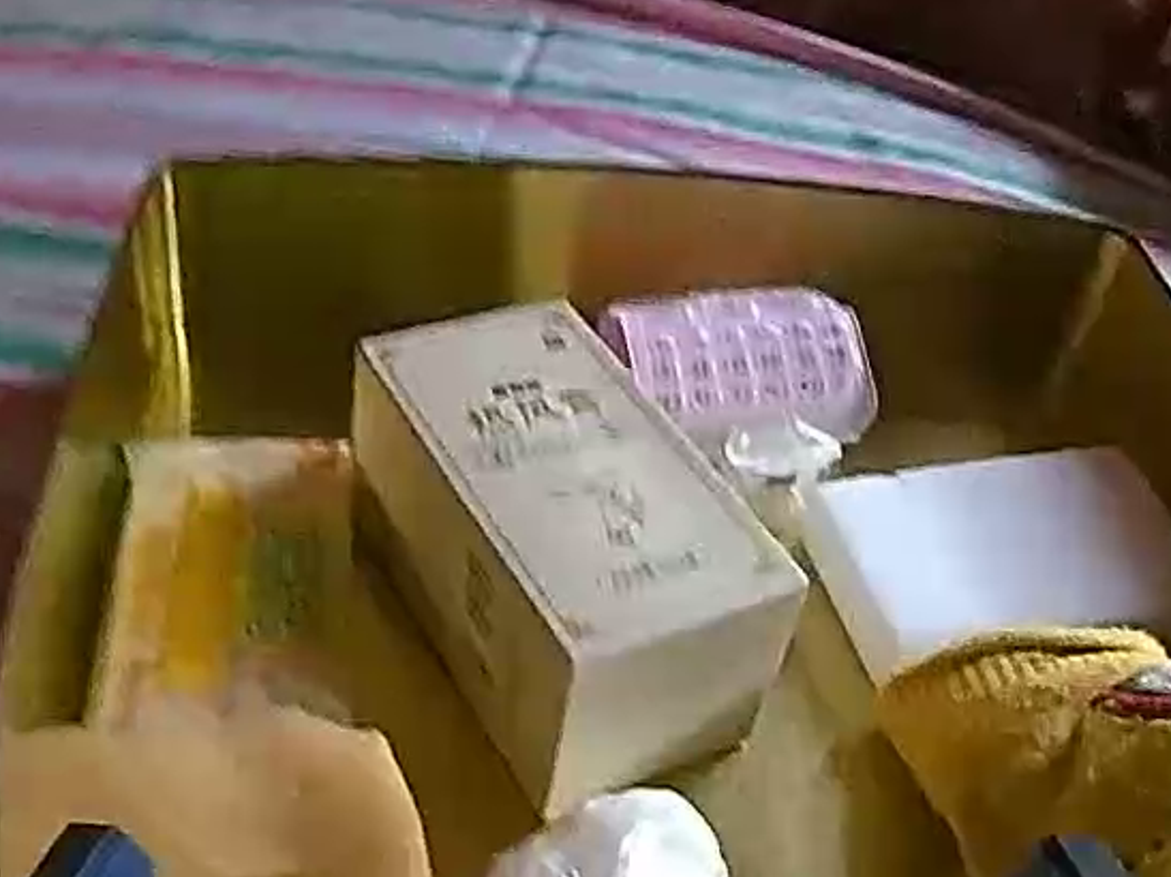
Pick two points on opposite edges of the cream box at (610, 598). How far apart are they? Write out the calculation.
Actual size ≈ 10.7 cm
Edge pixels: (437, 323), (708, 754)
Size in pixels = √((708 - 437)² + (754 - 323)²) = 509 px
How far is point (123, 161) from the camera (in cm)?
40.6
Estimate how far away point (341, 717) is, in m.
0.246
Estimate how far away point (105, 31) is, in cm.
47.1
